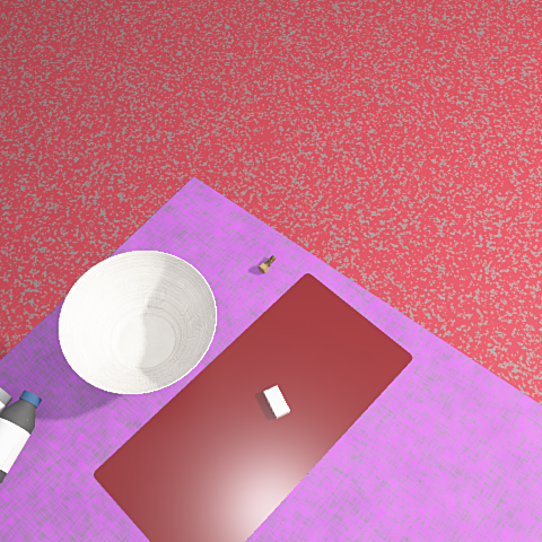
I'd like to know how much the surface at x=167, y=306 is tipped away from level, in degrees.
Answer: 44
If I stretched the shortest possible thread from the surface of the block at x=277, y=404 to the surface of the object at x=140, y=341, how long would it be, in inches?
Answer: 4.4
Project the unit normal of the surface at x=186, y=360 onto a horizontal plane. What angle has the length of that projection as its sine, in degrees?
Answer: 50
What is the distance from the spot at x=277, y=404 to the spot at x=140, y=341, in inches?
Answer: 9.3
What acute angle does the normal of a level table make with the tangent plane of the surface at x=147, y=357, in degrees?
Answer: 90
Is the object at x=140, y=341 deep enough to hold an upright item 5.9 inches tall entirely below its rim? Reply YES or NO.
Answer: NO.
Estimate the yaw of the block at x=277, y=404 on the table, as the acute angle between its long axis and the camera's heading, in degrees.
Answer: 27
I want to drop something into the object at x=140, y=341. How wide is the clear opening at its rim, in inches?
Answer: 9.0
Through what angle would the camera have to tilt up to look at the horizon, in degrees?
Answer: 60
